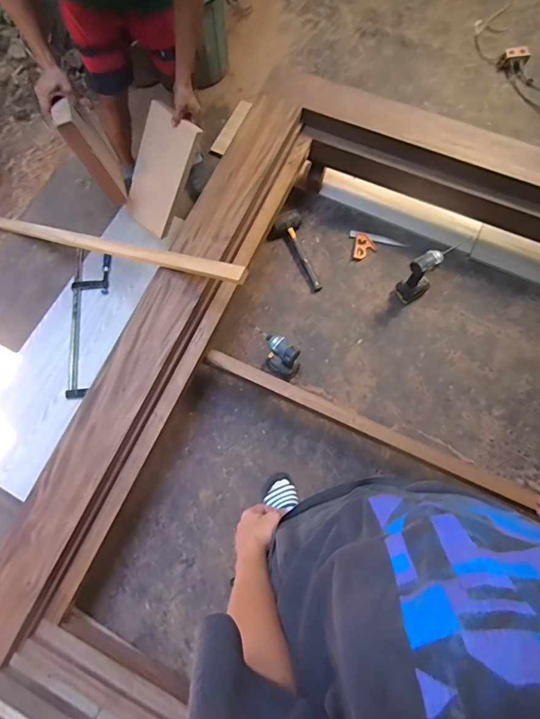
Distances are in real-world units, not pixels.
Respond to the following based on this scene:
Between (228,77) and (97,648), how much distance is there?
2.38 metres

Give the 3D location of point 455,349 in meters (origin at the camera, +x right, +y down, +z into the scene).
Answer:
(0.721, -0.038, 1.601)

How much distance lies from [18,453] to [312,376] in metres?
1.15

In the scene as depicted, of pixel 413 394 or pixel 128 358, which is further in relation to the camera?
pixel 413 394

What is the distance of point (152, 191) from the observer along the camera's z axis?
146.5cm

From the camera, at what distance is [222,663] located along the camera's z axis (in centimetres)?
28.5

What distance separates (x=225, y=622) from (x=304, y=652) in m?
0.11

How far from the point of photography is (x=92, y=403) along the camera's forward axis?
124.5 cm

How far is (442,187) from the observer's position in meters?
1.58

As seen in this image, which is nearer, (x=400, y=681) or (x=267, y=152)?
(x=400, y=681)

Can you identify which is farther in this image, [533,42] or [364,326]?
[533,42]

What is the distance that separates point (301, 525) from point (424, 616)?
1.088 feet

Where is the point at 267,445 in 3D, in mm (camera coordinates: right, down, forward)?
(-8, 316, 1499)

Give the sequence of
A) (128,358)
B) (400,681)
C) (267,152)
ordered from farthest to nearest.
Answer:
(267,152) > (128,358) > (400,681)

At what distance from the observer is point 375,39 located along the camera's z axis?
6.890ft

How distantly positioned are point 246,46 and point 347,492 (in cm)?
226.9

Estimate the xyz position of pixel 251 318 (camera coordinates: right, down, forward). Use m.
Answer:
(-0.073, -0.162, 1.637)

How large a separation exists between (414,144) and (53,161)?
1780 mm

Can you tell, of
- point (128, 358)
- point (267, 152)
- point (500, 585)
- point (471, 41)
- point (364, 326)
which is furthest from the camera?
point (471, 41)

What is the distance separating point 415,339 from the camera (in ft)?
5.32

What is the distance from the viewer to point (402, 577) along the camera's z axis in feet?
1.06

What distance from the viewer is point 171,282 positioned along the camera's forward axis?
1.32 m

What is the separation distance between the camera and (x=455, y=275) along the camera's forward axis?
1.65 metres
